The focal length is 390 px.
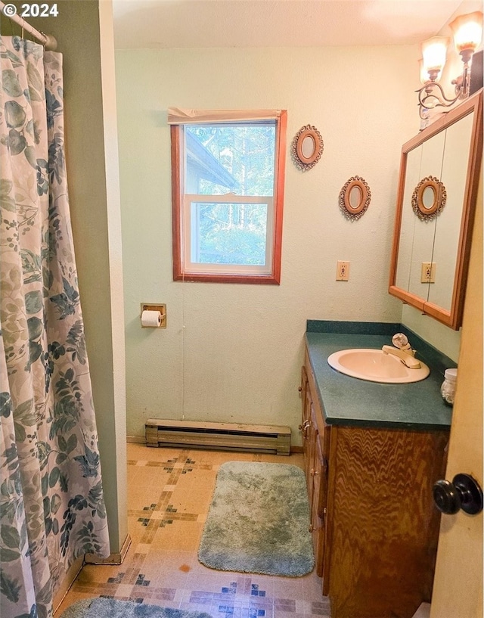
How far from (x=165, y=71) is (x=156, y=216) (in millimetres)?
832

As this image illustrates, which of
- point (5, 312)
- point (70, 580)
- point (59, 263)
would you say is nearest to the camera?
point (5, 312)

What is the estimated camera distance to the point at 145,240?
2461 millimetres

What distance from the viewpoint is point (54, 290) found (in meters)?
1.38

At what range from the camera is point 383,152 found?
2.22 m

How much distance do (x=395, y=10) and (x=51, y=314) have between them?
2067 mm

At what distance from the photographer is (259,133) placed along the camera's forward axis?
2.34 metres

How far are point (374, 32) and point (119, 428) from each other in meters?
2.32

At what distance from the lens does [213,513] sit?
2.02 m

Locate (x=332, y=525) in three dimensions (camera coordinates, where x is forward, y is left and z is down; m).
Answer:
(1.41, -0.33, 0.79)

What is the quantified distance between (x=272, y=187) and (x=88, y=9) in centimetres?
131

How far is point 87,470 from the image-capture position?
1491 mm

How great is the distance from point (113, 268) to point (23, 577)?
1.02m

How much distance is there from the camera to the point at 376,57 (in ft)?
7.02

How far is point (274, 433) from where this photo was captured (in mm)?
2531

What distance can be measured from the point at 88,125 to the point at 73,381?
93 cm

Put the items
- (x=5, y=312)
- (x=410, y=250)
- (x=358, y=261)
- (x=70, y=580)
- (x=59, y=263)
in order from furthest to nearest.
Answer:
(x=358, y=261), (x=410, y=250), (x=70, y=580), (x=59, y=263), (x=5, y=312)

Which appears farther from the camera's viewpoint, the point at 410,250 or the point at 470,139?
the point at 410,250

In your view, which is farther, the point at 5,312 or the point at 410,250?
the point at 410,250

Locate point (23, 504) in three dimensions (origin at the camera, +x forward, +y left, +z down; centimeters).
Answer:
(115, 65, 58)

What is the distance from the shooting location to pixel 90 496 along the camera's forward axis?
1514 mm

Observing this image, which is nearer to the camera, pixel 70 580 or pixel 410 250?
pixel 70 580

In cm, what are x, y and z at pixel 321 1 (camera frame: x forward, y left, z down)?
(179, -37, -142)
